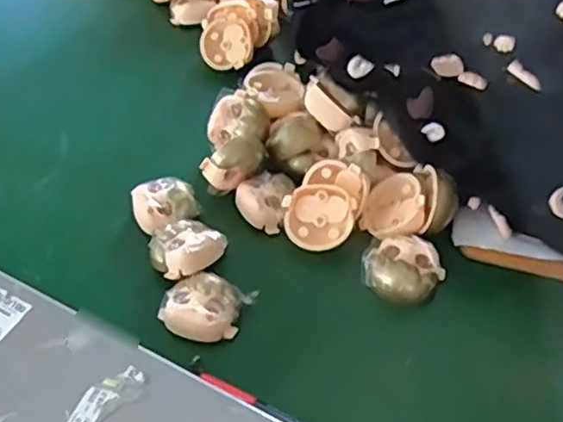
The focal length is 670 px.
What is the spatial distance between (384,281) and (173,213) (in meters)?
0.156

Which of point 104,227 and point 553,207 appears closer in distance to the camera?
point 553,207

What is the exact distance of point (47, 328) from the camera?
0.408 m

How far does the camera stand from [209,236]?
45.8 cm

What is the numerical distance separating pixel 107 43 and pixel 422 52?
32.8 cm

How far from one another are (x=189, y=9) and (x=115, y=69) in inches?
3.71

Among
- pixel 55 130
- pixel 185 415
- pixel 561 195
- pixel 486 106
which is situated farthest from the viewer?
pixel 55 130

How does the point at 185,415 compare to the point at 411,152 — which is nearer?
the point at 185,415

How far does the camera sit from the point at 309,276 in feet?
1.557

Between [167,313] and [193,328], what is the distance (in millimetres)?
21

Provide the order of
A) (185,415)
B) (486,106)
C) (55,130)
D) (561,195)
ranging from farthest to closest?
(55,130), (486,106), (561,195), (185,415)

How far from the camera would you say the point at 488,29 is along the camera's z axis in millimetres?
447

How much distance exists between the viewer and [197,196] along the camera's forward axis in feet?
1.615

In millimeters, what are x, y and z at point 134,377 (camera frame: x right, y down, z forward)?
(-85, 96, 386)

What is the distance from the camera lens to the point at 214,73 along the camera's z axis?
0.613 meters

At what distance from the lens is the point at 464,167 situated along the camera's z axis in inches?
19.01

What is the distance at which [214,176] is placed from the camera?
49.0 cm

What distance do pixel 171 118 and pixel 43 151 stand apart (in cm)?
11.0

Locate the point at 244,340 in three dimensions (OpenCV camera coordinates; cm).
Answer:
(-2.5, 8.7, 44.8)

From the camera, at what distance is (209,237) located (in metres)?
0.457

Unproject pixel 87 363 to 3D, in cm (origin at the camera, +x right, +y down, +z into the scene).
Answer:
(-11.4, 8.9, 39.2)

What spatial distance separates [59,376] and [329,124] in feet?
0.863

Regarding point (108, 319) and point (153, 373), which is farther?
point (108, 319)
